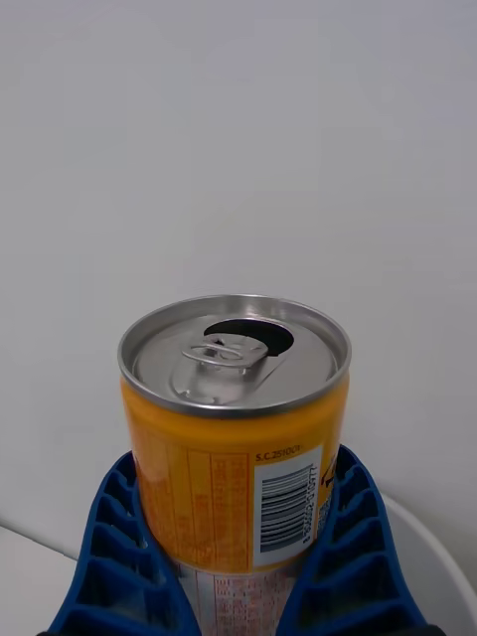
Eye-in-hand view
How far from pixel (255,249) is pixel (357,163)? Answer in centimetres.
Around 7.5 centimetres, point to point.
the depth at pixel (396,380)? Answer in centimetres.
23.7 centimetres from the camera.
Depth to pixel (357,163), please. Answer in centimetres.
Approximately 19.7 centimetres.
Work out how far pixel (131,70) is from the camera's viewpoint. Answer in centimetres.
About 22.1 centimetres.
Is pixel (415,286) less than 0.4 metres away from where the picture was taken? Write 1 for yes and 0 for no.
1
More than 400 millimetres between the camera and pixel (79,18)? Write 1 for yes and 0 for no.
0
